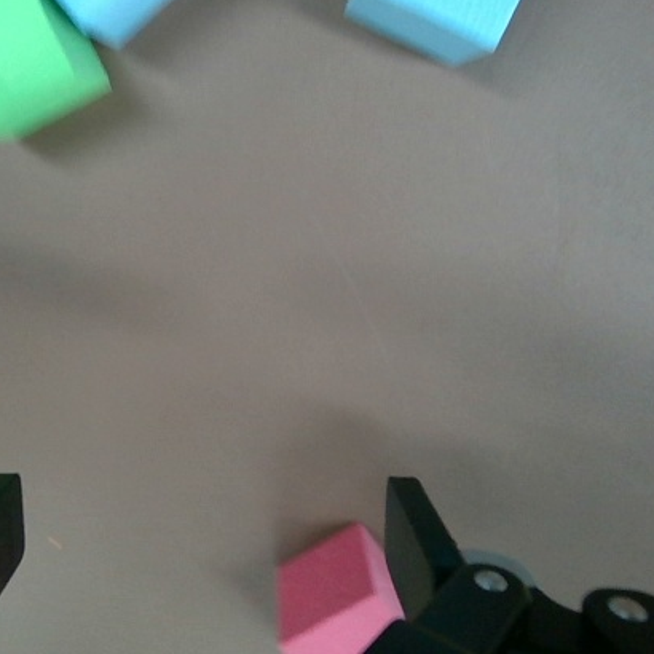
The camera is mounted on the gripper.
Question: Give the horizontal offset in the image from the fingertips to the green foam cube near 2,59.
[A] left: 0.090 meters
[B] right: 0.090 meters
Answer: [A] left: 0.090 meters

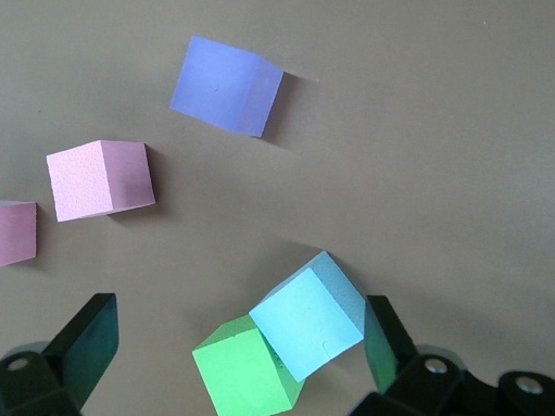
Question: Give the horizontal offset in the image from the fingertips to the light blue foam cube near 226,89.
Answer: left: 0.020 meters

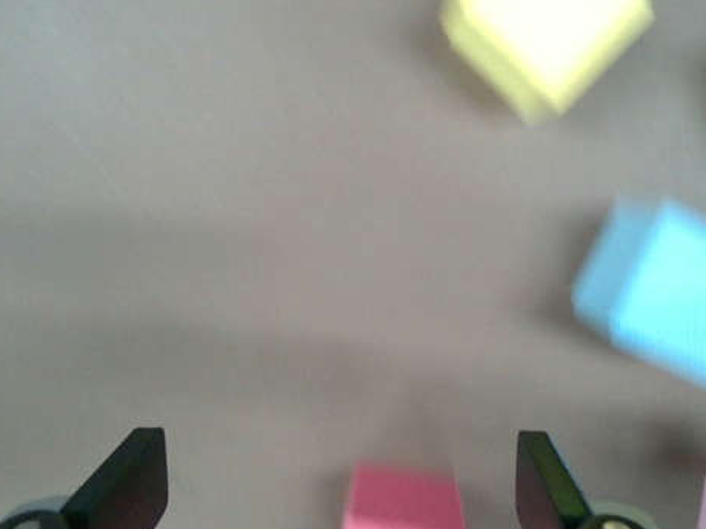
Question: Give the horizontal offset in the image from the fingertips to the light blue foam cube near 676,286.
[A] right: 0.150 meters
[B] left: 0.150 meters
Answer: [A] right: 0.150 meters

